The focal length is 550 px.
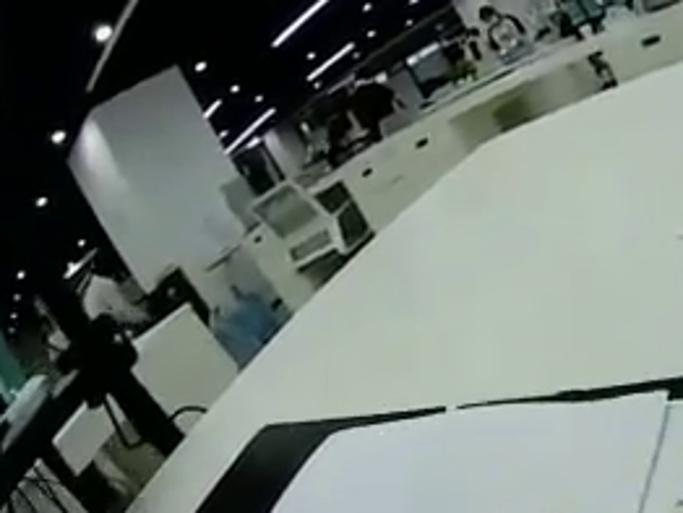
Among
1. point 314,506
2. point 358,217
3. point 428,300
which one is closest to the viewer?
point 314,506

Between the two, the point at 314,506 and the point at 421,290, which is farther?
the point at 421,290

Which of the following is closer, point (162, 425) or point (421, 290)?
point (421, 290)

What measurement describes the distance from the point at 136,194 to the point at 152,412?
167.26 inches

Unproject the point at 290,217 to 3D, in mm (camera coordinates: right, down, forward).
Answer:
(-313, -233, 3314)

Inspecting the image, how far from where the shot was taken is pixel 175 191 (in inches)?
183.16

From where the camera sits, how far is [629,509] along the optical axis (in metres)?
0.113

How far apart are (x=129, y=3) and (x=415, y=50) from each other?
3150 mm

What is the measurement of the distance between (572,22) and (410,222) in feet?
16.536

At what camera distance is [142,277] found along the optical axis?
4.800 meters

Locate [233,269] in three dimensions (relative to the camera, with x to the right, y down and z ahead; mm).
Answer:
(-849, 82, 4230)

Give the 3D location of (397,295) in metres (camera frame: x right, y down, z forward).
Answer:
(0.044, 0.031, 0.435)

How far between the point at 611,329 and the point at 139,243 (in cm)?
483.6

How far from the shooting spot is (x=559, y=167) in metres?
0.492

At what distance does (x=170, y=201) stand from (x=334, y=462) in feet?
15.217

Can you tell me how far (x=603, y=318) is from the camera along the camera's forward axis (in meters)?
0.215

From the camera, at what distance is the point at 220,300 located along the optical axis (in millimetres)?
4354

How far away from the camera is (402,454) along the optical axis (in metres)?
0.218

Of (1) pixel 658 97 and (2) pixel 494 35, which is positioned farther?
(2) pixel 494 35

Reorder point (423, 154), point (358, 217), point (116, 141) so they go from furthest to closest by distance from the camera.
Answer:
point (116, 141) → point (358, 217) → point (423, 154)

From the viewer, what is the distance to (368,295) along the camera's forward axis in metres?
0.492

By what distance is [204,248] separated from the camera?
466.2 centimetres

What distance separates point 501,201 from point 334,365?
0.233m
